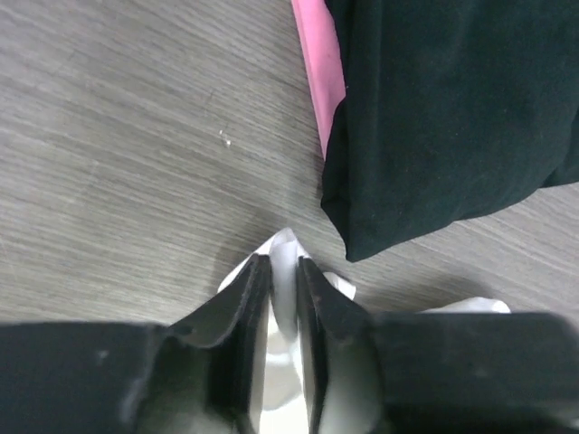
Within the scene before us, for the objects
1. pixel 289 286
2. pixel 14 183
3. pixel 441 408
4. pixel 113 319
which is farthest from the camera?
pixel 113 319

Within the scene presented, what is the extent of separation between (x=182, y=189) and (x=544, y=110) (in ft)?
0.610

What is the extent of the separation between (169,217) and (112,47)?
8.4 centimetres

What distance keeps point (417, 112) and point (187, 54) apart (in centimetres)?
11.1

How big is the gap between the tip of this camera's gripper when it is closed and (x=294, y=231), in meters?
0.063

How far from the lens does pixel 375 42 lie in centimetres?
14.1

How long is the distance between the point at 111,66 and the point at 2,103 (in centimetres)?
4.9

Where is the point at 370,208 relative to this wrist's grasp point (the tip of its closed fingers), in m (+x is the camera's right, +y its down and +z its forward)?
(0.040, -0.023, 0.014)

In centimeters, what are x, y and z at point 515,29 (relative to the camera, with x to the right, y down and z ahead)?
(9.8, -8.3, 15.3)

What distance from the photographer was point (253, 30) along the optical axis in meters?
0.178

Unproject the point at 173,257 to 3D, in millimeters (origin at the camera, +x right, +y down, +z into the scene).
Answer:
(-64, 21, 193)

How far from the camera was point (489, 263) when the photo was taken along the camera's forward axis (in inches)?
10.54

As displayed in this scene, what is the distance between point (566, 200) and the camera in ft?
0.910

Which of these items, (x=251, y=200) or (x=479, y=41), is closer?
(x=479, y=41)

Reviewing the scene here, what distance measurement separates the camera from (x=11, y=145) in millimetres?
158

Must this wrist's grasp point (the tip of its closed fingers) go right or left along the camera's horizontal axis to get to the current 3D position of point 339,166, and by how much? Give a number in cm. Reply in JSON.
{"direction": "right", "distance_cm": 2.8}

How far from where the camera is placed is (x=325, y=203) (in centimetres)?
20.0

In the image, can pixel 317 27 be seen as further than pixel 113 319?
No

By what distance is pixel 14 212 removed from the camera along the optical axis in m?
0.165

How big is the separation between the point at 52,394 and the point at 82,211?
16.6 cm

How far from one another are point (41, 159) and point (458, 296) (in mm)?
276

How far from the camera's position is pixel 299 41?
0.607ft

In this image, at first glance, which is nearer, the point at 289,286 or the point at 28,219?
the point at 289,286

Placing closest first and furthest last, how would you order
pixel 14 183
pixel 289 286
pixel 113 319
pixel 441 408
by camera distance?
pixel 441 408
pixel 289 286
pixel 14 183
pixel 113 319

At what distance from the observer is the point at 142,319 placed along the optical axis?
19.6 cm

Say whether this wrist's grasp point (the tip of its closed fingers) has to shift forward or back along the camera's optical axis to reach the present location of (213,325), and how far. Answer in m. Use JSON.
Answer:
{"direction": "back", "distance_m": 0.074}

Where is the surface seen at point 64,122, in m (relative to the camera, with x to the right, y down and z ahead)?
(-0.104, -0.045, 0.162)
